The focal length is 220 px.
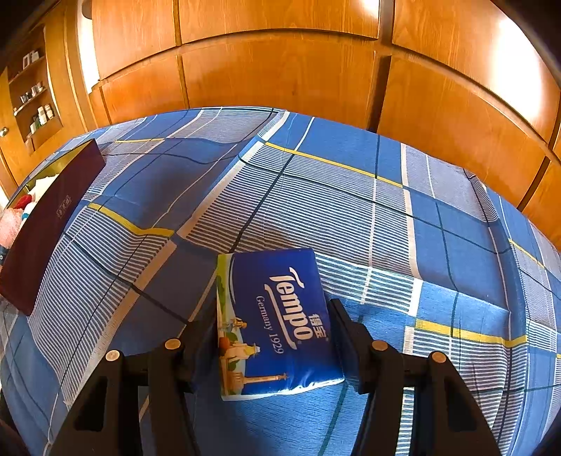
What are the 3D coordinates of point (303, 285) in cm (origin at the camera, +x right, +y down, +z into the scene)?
(1.4, 1.9, 10.3)

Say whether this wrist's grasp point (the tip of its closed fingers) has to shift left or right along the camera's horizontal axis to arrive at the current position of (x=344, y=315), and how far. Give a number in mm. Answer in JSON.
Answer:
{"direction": "right", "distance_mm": 31}

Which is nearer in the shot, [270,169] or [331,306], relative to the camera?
[331,306]

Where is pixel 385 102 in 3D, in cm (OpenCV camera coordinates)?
(17.1, -22.4, 25.1)

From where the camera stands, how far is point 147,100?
1.248 feet

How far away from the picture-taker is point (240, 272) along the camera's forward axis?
0.106m

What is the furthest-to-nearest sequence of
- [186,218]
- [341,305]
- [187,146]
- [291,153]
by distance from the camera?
[187,146]
[291,153]
[186,218]
[341,305]

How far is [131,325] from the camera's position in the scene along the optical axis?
0.345ft

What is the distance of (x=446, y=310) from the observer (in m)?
0.115

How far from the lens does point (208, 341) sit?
0.272 feet

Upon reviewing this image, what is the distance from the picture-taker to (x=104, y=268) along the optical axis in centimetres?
13.2

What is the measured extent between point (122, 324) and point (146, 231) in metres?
0.079

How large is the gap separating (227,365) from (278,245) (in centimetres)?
8.8

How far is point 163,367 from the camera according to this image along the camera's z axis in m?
0.060

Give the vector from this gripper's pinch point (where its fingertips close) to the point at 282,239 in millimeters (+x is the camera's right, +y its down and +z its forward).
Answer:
(3, -41, 22)

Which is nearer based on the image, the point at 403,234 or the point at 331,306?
the point at 331,306

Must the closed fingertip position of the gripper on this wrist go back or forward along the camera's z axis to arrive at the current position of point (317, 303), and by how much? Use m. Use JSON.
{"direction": "back", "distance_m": 0.031}

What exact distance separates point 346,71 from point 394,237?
0.897ft

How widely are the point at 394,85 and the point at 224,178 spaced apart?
0.291 m

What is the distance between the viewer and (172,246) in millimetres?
141

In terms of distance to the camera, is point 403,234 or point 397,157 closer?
point 403,234

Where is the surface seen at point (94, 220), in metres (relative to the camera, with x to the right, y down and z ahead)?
(-0.187, -0.026, 0.163)

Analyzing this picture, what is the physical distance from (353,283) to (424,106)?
0.316 metres

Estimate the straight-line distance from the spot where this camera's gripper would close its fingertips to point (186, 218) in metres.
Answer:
0.097

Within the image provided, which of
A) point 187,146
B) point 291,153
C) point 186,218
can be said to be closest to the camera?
point 186,218

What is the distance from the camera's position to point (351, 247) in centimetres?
14.9

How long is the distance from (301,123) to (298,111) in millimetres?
90
